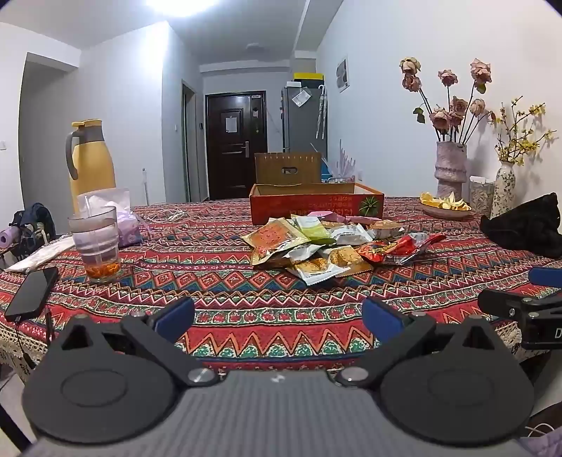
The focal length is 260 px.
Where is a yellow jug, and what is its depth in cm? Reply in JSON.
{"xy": [90, 165], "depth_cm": 52.7}
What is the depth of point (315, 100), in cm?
304.6
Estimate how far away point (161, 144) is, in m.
2.673
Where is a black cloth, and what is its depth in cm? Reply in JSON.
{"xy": [504, 229], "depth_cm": 43.1}
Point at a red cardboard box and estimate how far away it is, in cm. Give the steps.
Position in the image: (346, 199)
Opposite edges: (250, 204), (383, 203)
Apparent size = sqrt((383 - 250)^2 + (204 - 203)^2) = 133 px
Real size: about 32.5 cm
Depth = focal length * real size / apparent size = 260 * 32.5 / 133 = 63.5 cm
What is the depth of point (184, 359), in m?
0.063
